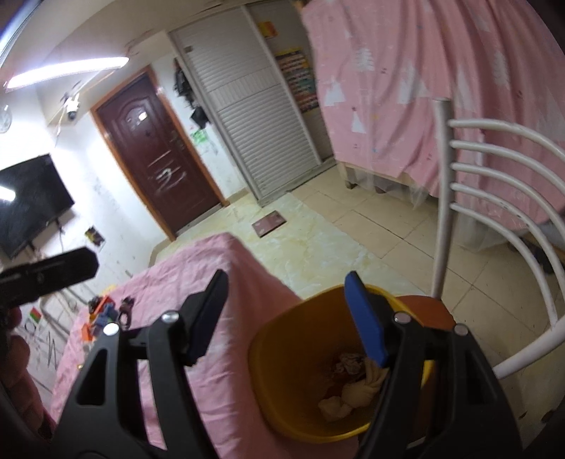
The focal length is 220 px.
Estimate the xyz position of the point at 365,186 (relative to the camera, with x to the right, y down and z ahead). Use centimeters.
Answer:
(63.1, -28.5, 164.3)

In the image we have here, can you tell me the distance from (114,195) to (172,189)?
79.6cm

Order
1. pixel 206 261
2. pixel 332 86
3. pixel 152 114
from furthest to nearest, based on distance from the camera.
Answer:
pixel 152 114
pixel 332 86
pixel 206 261

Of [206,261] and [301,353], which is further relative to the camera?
[301,353]

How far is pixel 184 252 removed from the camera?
1.126ft

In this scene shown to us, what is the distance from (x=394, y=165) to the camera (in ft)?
3.722

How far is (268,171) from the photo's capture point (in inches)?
81.77

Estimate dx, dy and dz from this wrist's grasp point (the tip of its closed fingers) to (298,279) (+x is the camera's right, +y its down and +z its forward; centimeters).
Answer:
(7.4, 29.8, 112.2)

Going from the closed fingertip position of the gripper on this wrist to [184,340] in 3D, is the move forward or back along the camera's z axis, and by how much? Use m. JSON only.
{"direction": "back", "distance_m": 0.064}

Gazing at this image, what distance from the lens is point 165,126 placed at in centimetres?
209.4

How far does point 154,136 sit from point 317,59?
77.89 inches

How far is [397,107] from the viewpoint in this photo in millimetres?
922

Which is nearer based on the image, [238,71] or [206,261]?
[206,261]

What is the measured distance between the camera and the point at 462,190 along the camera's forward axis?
25.9 cm

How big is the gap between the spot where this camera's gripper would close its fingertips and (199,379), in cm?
14.0

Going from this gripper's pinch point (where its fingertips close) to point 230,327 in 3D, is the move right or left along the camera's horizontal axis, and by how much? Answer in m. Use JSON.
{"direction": "left", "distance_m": 0.060}

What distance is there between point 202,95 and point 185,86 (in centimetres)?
19.4

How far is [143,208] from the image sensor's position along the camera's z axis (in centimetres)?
227.9

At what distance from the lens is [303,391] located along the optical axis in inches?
13.02

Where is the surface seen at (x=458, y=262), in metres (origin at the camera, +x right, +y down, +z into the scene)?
(0.872, 0.202, 0.830)

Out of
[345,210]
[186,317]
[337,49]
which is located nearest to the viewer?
[186,317]

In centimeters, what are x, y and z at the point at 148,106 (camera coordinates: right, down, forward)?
(-161.4, -136.2, 190.3)

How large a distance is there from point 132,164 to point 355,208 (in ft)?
8.130

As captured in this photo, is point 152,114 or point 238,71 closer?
point 238,71

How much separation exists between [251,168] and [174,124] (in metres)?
1.175

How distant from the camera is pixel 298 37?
164.5cm

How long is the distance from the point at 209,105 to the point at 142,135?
110.4 centimetres
